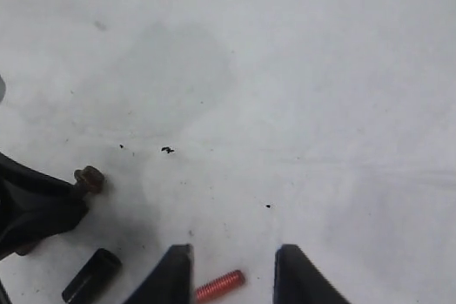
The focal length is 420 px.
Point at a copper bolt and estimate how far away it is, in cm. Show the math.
Position in the image: (230, 281)
Opposite edges: (196, 299), (244, 275)
Size in the image = sqrt((244 - 196)^2 + (299 - 275)^2) = 54 px
Actual size ≈ 3.0 cm
Distance = focal length * actual size / size in the image = 420 * 3.0 / 54 = 23.3 cm
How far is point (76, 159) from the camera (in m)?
0.297
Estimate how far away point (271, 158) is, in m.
0.258
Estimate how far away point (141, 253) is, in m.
0.264
